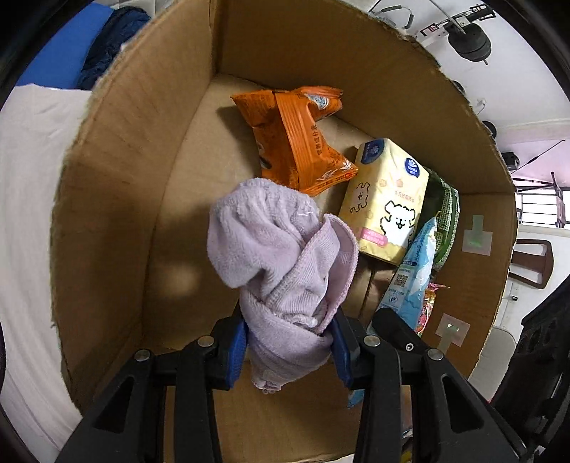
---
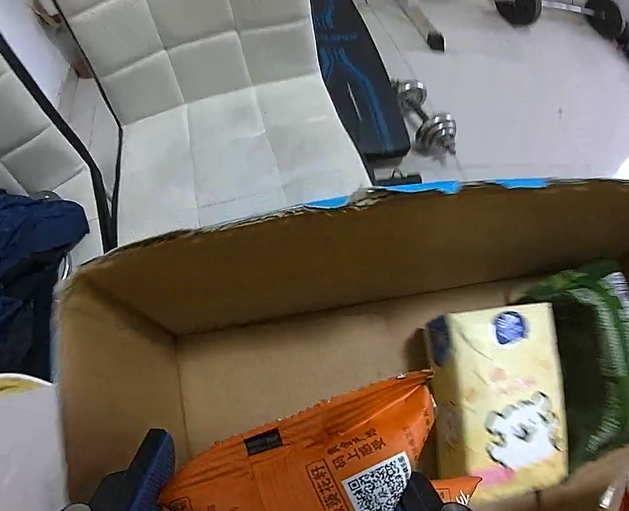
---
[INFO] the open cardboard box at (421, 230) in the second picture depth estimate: 146 millimetres.
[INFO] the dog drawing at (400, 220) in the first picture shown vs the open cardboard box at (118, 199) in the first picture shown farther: The dog drawing.
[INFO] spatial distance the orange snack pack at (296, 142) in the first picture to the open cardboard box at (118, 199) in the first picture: 101 millimetres.
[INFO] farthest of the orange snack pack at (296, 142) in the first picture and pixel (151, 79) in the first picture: The orange snack pack at (296, 142) in the first picture.
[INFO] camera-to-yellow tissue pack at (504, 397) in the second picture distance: 158 millimetres.
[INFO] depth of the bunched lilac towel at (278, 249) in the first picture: 85 millimetres.
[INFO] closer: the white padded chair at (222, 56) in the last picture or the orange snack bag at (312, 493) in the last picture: The orange snack bag.
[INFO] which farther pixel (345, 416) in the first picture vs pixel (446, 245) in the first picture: Pixel (446, 245) in the first picture.
